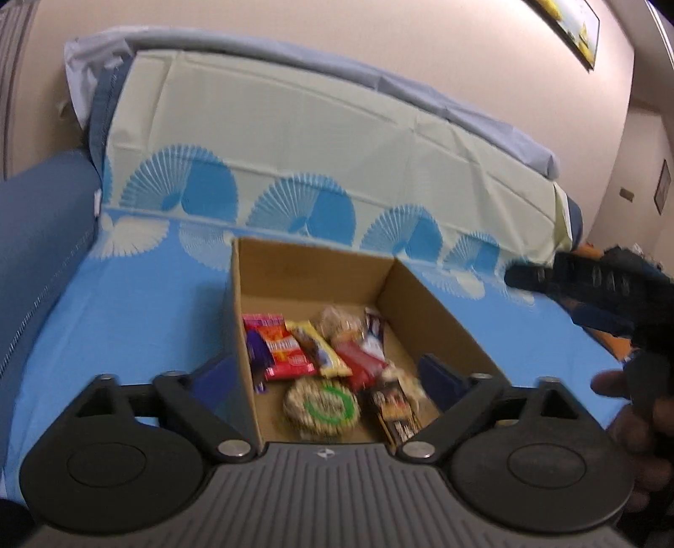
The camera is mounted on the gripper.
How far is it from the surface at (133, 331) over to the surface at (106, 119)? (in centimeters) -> Around 48.3 cm
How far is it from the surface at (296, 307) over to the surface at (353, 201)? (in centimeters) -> Around 37.8 cm
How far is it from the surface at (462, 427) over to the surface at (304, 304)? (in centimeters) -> Around 46.8 cm
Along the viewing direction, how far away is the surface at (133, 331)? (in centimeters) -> Around 38.2 cm
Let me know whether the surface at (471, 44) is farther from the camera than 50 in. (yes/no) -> No
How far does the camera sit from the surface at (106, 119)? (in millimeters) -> Around 488 mm
